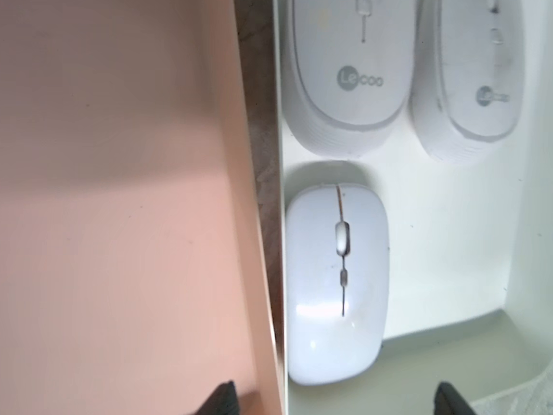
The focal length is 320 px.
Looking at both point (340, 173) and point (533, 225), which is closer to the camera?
point (340, 173)

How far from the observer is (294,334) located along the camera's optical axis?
0.540ft

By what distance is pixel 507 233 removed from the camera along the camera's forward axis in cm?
20.4

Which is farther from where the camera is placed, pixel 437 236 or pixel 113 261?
pixel 437 236

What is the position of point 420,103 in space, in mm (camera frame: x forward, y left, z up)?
(156, -74, 50)

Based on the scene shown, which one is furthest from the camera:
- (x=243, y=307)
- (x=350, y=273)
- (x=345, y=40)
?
(x=243, y=307)

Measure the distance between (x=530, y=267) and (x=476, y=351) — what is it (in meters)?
0.068

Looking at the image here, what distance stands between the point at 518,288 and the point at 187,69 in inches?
9.91

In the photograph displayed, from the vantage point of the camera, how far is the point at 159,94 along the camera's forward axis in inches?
5.93

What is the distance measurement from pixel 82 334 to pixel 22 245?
4.6cm

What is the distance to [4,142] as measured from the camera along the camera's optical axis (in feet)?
0.482

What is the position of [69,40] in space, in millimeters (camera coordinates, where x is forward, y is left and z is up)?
(142, 77, 60)

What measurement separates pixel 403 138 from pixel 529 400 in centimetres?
26.7

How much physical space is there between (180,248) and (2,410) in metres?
0.104

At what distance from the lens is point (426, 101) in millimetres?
152

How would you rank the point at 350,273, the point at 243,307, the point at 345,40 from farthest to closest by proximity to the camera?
the point at 243,307
the point at 350,273
the point at 345,40

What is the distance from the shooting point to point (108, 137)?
0.152 metres

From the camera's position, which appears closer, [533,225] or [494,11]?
[494,11]

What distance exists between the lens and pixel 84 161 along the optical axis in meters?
0.153

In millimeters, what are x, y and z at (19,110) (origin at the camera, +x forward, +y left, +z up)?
(145, 96, 35)

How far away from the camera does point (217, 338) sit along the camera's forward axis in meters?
0.184

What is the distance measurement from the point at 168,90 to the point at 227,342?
0.406 ft

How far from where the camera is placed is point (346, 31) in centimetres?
13.1
